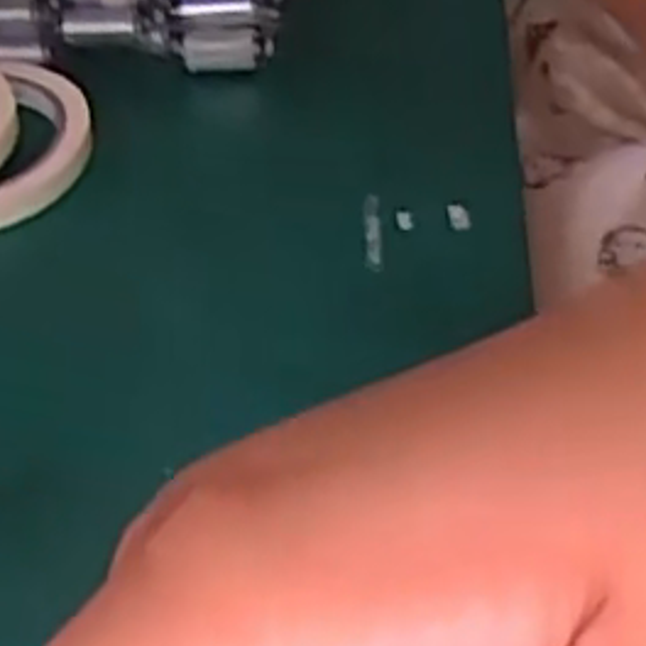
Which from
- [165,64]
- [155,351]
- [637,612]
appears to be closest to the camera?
[637,612]

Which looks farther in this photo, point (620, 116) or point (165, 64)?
point (620, 116)

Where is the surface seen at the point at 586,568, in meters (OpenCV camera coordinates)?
(0.024, 0.023, 0.136)

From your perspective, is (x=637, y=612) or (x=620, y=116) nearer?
(x=637, y=612)

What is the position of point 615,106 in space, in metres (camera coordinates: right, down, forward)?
(0.136, -0.101, 0.697)

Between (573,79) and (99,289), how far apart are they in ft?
1.08

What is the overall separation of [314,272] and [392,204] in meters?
0.04

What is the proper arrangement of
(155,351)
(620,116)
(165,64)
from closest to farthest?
(155,351)
(165,64)
(620,116)

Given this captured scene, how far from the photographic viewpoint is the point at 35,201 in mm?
486

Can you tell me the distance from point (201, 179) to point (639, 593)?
1.268ft

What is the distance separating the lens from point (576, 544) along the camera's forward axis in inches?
5.37

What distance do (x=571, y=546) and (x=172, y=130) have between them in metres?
0.41

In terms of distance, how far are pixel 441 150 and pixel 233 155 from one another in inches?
2.87

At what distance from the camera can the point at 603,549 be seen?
13.7cm

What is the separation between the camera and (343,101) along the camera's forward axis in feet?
1.77

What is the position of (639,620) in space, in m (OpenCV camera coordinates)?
(0.029, 0.028, 0.136)

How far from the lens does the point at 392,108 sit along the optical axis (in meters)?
0.54

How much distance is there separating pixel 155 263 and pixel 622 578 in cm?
35.7

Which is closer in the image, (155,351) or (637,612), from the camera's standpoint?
(637,612)

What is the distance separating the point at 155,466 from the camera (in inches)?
15.49

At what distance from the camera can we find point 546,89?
2.440 feet

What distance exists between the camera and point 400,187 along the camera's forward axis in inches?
19.33

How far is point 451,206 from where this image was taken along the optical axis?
481 mm
